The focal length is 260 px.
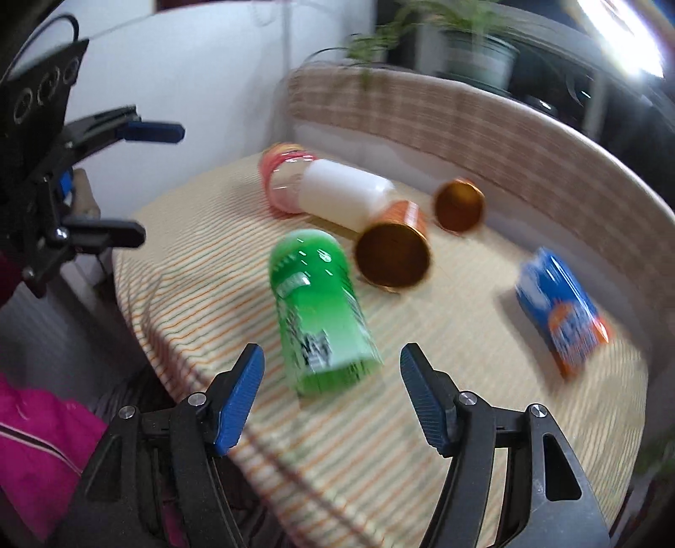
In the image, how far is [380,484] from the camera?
12.9 centimetres

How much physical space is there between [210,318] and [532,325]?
325mm

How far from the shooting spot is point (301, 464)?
5.42 inches

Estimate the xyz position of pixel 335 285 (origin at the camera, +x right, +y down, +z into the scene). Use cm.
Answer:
(0.1, 0.3, 17.3)

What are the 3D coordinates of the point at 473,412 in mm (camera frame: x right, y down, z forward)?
(44, 41, 64)

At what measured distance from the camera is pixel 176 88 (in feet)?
1.093

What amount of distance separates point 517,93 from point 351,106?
0.386 m

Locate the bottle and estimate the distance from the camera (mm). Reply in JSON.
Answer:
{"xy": [321, 312], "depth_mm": 158}

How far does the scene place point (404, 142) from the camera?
0.386 m

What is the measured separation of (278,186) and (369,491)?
1.028ft

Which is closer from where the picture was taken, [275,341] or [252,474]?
[252,474]

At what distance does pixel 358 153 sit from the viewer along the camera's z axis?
0.478 metres

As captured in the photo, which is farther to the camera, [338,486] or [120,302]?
[120,302]

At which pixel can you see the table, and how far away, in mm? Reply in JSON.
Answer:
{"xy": [443, 350], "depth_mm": 200}

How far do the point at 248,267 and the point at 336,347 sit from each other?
6.36 inches

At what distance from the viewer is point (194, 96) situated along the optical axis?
0.371 meters

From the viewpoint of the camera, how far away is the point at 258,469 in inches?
5.23

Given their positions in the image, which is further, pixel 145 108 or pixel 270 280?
pixel 145 108

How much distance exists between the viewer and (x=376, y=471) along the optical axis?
136 mm
